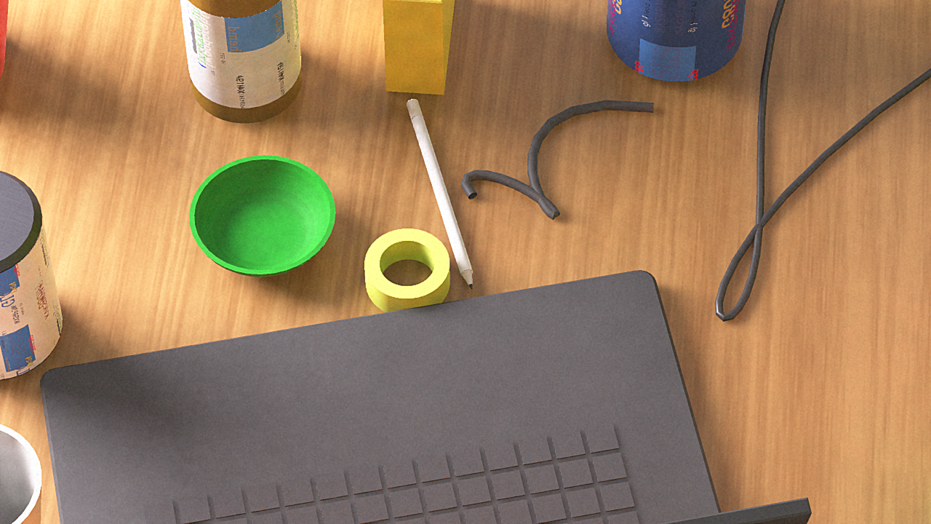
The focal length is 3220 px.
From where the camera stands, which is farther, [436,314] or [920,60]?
[920,60]

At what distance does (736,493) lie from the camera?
1.776 metres

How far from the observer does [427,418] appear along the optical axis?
70.53 inches

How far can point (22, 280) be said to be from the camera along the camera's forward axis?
1754 mm

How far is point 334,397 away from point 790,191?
30.2cm

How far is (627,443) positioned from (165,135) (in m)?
0.349

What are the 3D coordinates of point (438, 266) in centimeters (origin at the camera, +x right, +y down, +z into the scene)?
(-1.6, 0.3, 184.1)

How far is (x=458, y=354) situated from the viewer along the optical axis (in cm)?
181.5

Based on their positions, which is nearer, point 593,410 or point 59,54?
point 593,410

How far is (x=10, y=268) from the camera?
1.738m

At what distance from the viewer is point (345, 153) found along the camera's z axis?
75.25 inches

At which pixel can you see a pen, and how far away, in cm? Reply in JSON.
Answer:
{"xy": [440, 191], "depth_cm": 188.6}

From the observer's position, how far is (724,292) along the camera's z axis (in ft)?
6.064

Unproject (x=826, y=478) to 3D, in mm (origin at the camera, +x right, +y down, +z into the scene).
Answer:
(200, 120, 1782)

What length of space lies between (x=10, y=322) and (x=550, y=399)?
30.2 cm

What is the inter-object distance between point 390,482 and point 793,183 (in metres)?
0.313

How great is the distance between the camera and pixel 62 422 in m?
1.791
